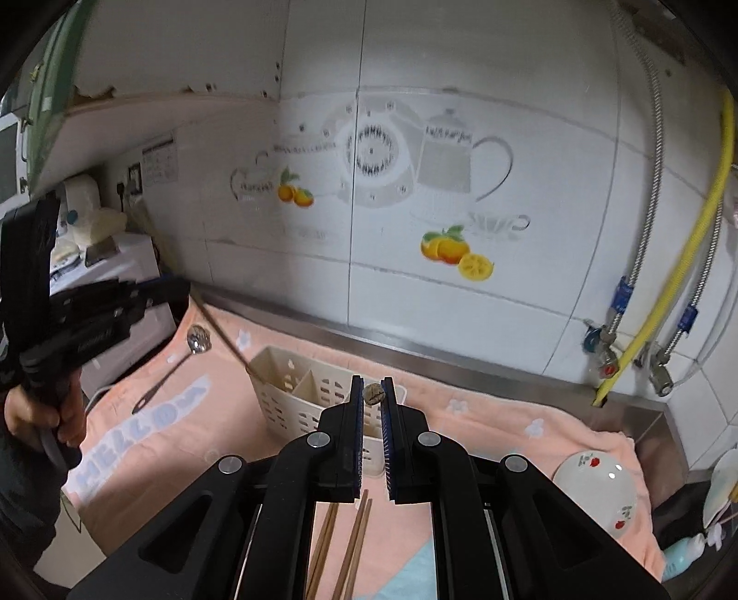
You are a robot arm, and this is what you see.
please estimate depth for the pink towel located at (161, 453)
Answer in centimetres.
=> 33.0 centimetres
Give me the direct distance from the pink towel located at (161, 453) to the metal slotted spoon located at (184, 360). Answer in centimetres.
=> 23.3 centimetres
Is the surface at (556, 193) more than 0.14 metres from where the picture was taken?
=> Yes
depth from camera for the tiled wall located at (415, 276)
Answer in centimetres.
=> 38.8 centimetres
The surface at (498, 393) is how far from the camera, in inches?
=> 15.7 inches
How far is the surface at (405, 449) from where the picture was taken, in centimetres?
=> 7.8 centimetres
